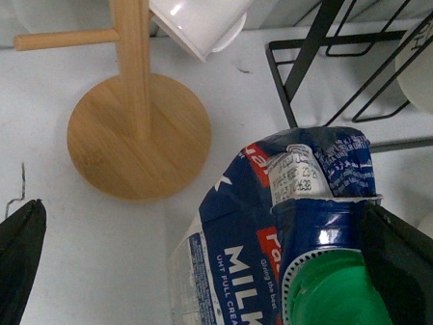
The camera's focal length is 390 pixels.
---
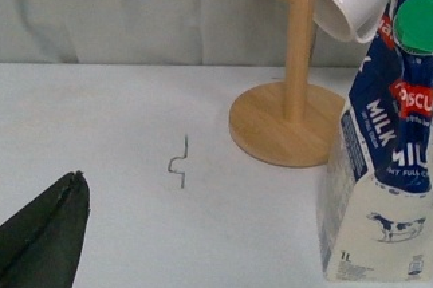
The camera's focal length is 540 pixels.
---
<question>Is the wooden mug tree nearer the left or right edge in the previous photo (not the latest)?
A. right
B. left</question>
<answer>B</answer>
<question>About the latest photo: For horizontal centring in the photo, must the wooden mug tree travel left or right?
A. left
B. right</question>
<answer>A</answer>
